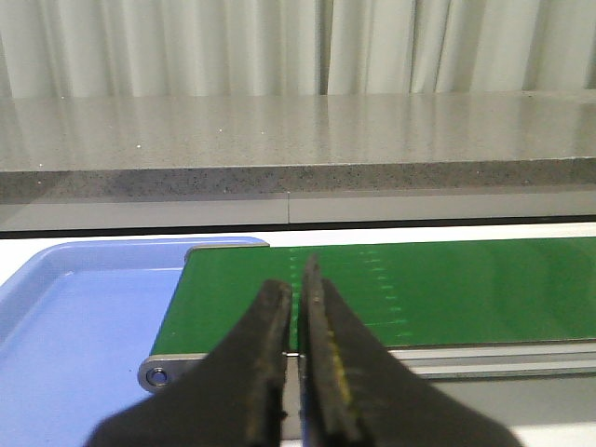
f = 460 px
What's nearer the camera in this picture, the point at (430, 173) or the point at (362, 343)? The point at (362, 343).
What's nearer the camera in this picture, the point at (170, 214) or the point at (294, 35)? The point at (170, 214).
What's nearer the camera in this picture, the point at (152, 19) or the point at (107, 269)? The point at (107, 269).
Estimate depth: the point at (48, 351). 406 mm.
how far apart the point at (294, 35) and the point at (107, 269) 815 mm.
